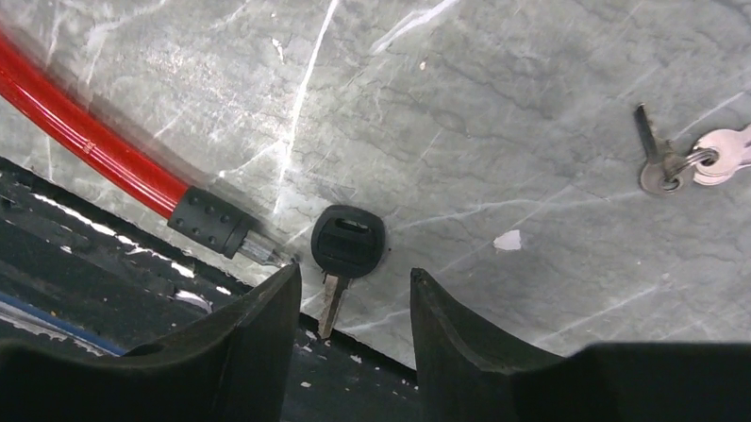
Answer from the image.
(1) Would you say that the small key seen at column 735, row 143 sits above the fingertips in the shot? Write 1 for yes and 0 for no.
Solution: 1
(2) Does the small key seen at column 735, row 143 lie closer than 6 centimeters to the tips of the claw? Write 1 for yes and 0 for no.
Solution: 0
